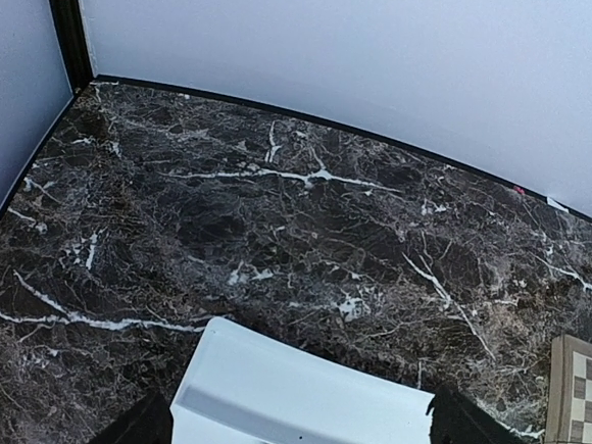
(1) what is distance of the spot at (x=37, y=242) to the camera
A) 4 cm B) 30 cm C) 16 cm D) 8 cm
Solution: B
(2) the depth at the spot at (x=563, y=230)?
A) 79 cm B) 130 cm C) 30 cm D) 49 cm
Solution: D
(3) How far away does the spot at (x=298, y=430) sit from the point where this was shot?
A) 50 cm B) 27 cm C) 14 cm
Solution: B
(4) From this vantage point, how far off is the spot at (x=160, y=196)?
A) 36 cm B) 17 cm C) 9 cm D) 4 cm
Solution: A
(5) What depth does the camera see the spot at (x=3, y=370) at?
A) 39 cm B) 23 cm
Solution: B
